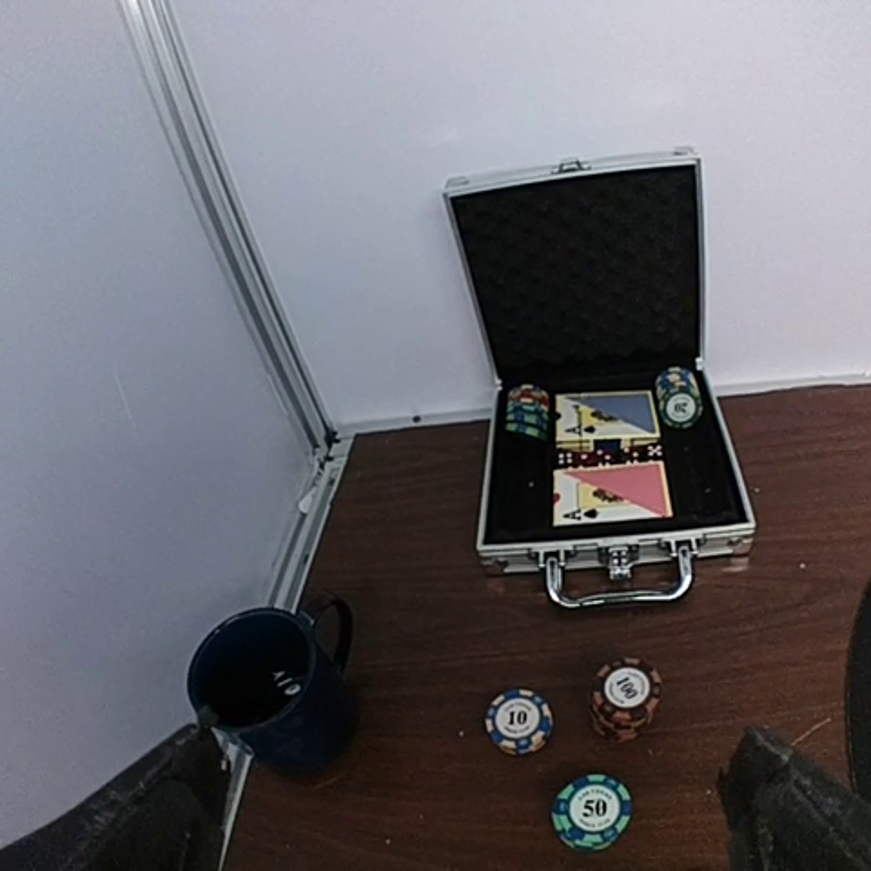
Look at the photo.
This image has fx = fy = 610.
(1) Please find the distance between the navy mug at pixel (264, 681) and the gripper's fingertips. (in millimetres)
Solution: I estimate 347 millimetres.
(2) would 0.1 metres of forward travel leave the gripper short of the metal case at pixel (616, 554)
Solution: Yes.
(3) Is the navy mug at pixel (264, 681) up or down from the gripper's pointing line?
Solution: It's down in the gripper's frame.
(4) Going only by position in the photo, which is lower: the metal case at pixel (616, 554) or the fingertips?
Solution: The fingertips are lower in the photo.
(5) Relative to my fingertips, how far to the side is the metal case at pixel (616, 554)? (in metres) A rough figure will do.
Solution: From here, 0.10 metres right.
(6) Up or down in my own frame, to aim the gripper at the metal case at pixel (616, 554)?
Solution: The gripper should go down.
